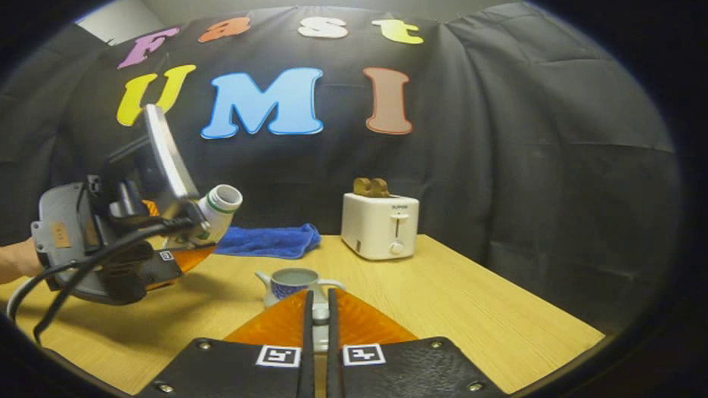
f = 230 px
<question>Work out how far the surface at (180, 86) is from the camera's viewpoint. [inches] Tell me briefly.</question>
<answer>The surface at (180, 86) is at a depth of 19.0in.</answer>
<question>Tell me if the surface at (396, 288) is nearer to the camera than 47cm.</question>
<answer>yes</answer>
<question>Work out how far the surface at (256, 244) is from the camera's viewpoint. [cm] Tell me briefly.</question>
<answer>The surface at (256, 244) appears at a camera distance of 48.3cm.</answer>
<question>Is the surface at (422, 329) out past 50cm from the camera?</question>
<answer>no</answer>
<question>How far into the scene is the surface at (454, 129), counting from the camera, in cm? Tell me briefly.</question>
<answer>The depth of the surface at (454, 129) is 66.2cm.</answer>
